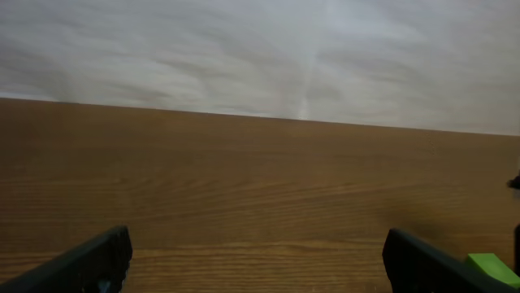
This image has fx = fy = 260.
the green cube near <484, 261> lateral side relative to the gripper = right
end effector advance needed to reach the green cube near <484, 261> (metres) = 0.183
